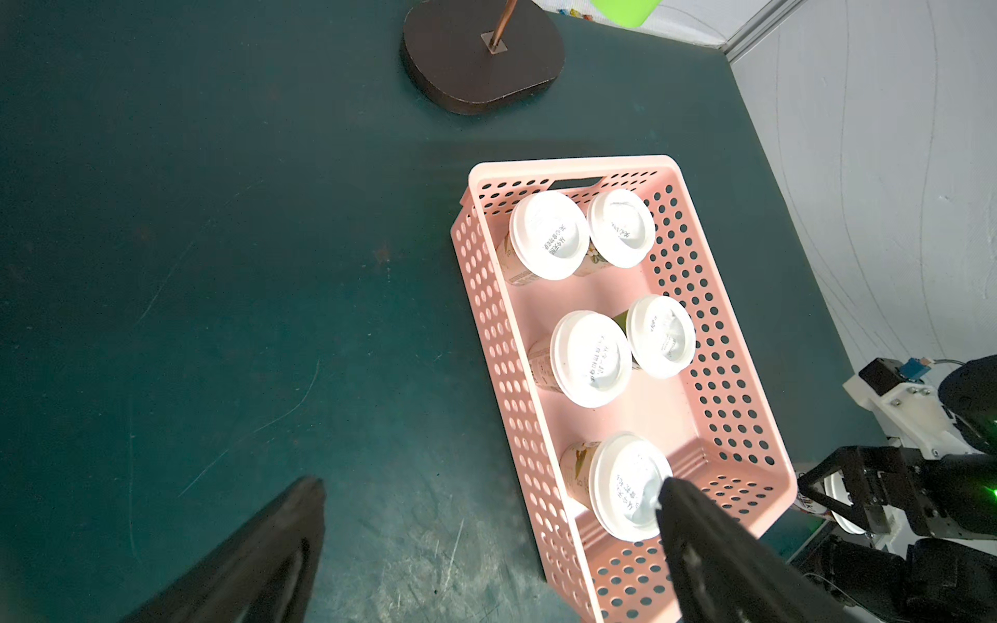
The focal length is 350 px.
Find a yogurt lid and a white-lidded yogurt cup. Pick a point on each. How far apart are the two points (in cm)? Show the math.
Yogurt lid: at (621, 224), depth: about 32.7 cm
White-lidded yogurt cup: at (579, 360), depth: about 27.5 cm
Gap across the image: about 12.3 cm
Depth gap = 32.7 - 27.5 = 5.2 cm
Total distance = sqrt(gap across the image^2 + depth gap^2) = sqrt(12.3^2 + 5.2^2) = 13.4 cm
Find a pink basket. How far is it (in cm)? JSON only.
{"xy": [704, 416], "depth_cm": 39.2}
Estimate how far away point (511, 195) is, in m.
0.308
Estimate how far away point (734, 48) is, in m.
0.653
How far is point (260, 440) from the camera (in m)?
0.241
